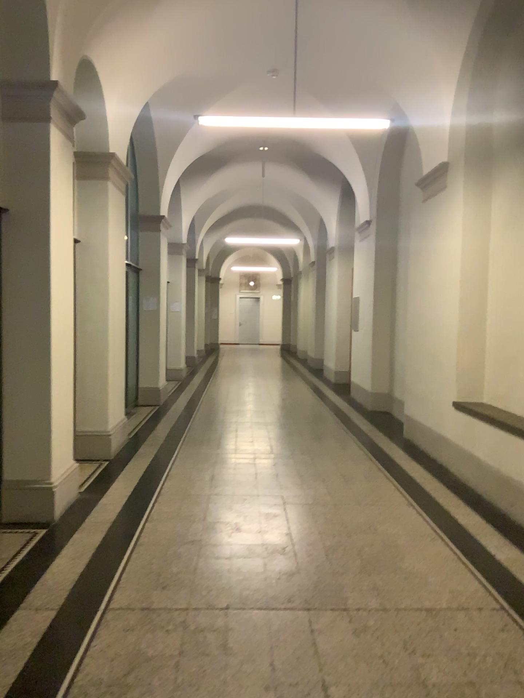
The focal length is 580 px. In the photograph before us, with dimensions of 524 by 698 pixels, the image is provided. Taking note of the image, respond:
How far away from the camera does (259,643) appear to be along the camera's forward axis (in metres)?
2.59

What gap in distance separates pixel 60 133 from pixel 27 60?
50 centimetres

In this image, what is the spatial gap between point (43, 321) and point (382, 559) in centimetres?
276

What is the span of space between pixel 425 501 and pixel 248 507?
4.55ft

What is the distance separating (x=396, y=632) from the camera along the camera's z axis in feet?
8.85

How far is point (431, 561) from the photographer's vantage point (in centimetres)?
347

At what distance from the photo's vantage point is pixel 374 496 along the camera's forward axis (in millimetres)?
4621

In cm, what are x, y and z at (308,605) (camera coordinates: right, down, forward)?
(24, 133, 293)

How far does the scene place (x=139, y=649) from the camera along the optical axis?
2.53 m

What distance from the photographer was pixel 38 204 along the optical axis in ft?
13.3

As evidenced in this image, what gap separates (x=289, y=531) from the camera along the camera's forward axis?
3.87m

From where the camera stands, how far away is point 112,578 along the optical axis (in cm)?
317

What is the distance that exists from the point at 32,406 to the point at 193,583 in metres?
1.81

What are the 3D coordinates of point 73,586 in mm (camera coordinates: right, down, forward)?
(-992, 1299, 3072)

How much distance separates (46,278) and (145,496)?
182cm

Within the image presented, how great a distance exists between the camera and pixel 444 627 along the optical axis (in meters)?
2.75

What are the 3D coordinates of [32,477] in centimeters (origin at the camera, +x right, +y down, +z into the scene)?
(-163, 97, 415)
